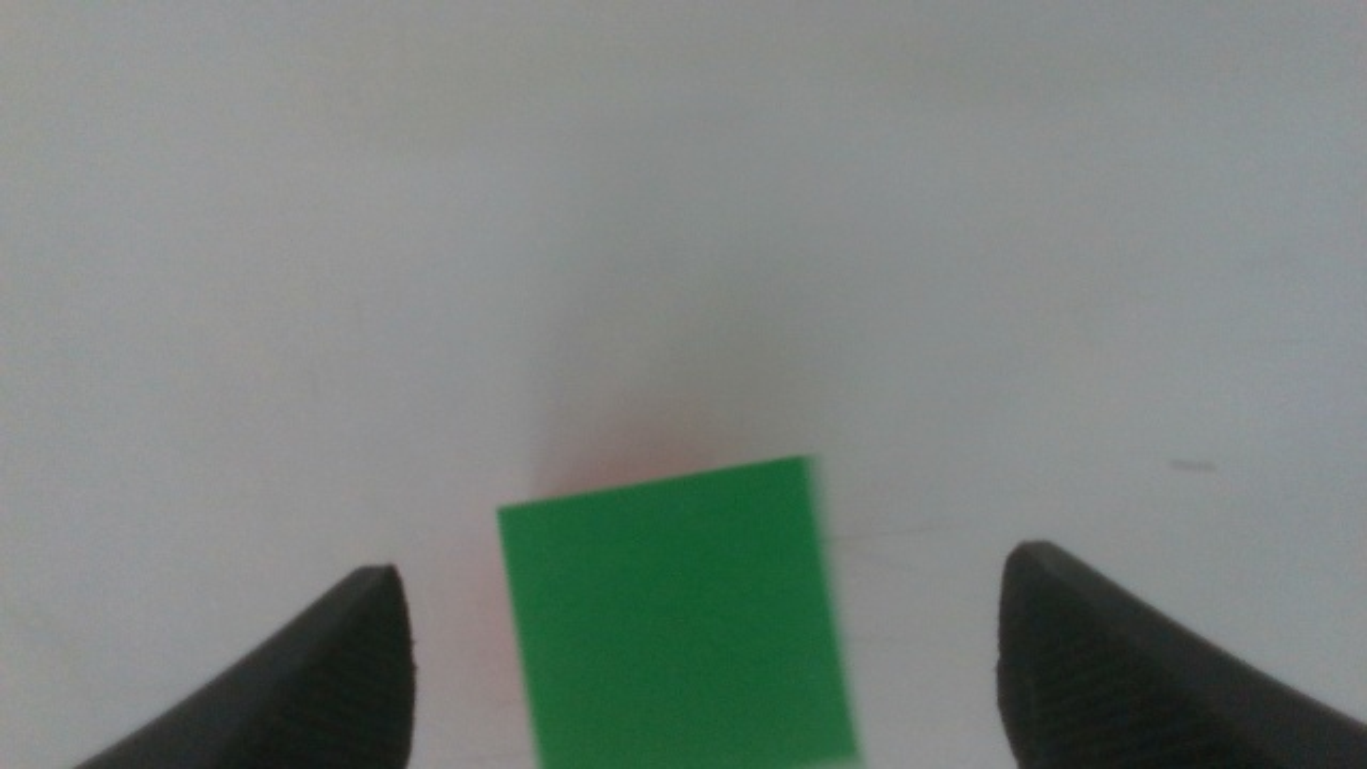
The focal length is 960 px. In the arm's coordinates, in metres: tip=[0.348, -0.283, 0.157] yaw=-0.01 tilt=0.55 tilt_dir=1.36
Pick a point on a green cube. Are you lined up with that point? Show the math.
Green cube: pixel (673, 620)
Spot straight below the gripper: (703, 610)
Gap right in the image: about -0.004 m
Gap up in the image: about -0.002 m
Image right, in the arm's axes = (cos(yaw), sin(yaw)) = (cos(-0.01), sin(-0.01)) = (1.000, -0.010)
Image up, in the arm's axes = (-sin(yaw), cos(yaw)) = (0.010, 1.000)
Move = gap right * image right + gap up * image up = -0.004 * (1.000, -0.010) + (-0.002) * (0.010, 1.000) = (-0.004, -0.002) m
Target = tip + move = (0.348, -0.283) + (-0.004, -0.002) = (0.344, -0.285) m
Distance to move = sqrt((-0.004)^2 + (-0.002)^2) = 0.004 m
Lined up (within 0.02 m)? 0.004 < 0.02, so yes
